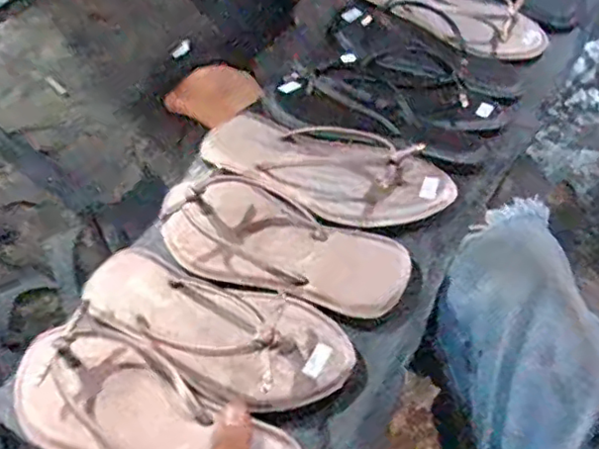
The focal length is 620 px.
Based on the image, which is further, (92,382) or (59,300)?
(59,300)

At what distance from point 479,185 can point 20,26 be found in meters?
0.61

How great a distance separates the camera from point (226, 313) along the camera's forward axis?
0.48 m

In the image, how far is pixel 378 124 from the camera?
572mm

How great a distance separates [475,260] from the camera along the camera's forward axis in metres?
0.46

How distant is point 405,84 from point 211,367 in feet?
1.15

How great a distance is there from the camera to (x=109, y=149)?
0.73m

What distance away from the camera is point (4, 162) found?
2.389ft

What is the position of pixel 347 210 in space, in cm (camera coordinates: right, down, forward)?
(3.9, -1.2, 50.5)

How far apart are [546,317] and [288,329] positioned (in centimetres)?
18.3

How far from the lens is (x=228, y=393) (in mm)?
434

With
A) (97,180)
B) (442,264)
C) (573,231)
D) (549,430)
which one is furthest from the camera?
(97,180)

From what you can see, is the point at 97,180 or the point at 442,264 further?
the point at 97,180

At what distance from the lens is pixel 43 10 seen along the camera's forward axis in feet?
2.64

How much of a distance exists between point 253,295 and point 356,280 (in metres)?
0.08

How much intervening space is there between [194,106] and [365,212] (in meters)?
0.28

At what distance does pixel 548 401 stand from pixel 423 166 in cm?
21.1

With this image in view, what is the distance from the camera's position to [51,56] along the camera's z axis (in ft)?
2.55

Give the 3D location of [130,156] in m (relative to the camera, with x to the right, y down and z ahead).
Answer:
(-0.195, -0.078, 0.726)

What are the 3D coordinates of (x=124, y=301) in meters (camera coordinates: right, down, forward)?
(-0.140, 0.061, 0.503)

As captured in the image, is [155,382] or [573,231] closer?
[155,382]

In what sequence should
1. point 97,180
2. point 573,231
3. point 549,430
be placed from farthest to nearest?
point 97,180 → point 573,231 → point 549,430

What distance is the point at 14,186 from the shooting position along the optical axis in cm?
71.8
